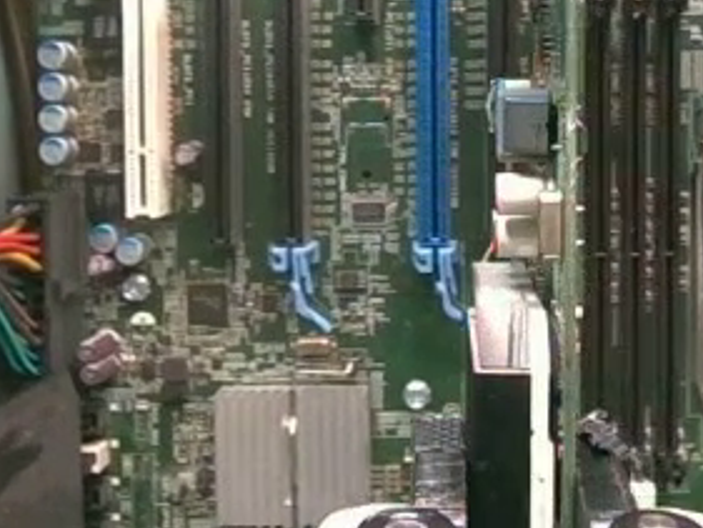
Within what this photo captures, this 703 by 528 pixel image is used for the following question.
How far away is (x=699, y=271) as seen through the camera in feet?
0.930

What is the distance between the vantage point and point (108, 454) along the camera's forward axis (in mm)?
309

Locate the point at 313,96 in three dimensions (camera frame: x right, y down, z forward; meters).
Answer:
(-0.011, -0.049, 0.289)

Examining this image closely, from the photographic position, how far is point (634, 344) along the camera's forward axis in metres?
0.288

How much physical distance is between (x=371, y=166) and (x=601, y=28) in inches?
3.08

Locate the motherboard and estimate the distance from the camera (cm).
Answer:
(321, 284), 29.7 cm

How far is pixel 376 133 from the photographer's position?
28.9cm

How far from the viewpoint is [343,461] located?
0.300 m

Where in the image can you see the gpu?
(506,384)

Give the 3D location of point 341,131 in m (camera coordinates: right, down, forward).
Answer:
(-0.003, -0.039, 0.290)

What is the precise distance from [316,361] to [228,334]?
0.089 ft

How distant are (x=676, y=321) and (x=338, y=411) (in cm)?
10.3

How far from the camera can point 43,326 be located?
0.924 feet

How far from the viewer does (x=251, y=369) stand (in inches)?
11.90

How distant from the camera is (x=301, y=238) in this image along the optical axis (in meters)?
0.288

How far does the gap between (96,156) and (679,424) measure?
7.43 inches
